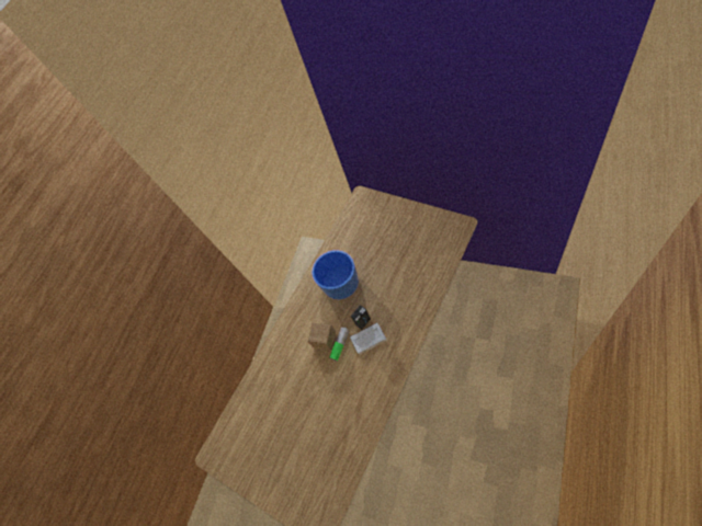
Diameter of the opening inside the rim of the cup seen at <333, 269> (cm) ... 8.1cm
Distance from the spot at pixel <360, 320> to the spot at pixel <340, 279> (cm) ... 12.5cm
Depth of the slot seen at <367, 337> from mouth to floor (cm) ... 0.4cm
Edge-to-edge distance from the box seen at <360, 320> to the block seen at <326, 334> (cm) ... 4.2cm
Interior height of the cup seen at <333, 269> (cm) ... 5.8cm
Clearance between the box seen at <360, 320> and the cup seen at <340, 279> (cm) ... 5.1cm
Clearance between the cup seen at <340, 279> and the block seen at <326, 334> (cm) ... 6.6cm
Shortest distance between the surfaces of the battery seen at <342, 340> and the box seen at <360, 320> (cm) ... 1.7cm
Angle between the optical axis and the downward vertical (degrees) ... 32°
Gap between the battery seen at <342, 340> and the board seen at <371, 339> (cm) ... 0.7cm
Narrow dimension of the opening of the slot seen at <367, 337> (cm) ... 1.9cm
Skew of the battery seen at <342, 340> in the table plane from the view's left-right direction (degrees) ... 68°
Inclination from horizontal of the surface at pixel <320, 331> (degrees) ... 0°
